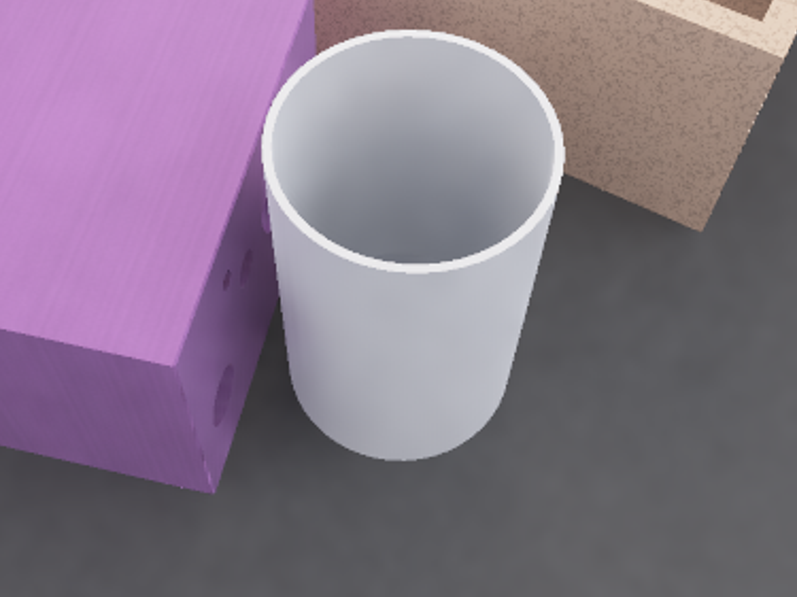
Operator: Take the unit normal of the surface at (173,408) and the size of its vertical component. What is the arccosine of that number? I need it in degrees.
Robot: 90 deg
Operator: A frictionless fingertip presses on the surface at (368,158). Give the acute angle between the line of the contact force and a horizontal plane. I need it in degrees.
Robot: 0 deg
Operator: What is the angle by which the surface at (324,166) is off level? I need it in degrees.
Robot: 90 deg
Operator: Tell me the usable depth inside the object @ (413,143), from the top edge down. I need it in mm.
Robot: 83 mm
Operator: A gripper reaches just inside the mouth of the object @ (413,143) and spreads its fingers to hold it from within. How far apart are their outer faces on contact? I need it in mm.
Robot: 54 mm
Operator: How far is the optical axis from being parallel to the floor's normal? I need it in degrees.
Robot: 30 deg
